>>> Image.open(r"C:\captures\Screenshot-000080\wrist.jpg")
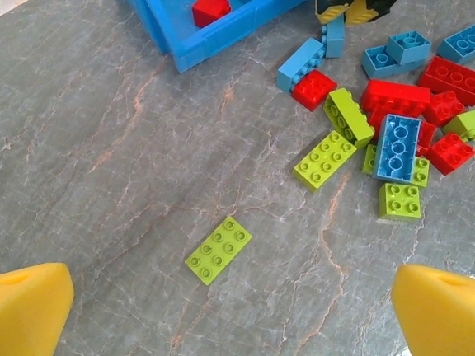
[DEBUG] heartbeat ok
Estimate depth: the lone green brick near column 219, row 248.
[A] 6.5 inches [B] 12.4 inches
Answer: [B] 12.4 inches
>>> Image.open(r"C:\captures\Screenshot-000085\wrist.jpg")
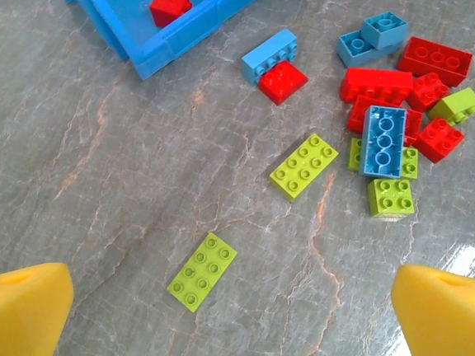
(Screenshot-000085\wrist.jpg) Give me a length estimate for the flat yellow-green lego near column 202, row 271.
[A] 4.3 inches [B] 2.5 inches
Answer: [B] 2.5 inches
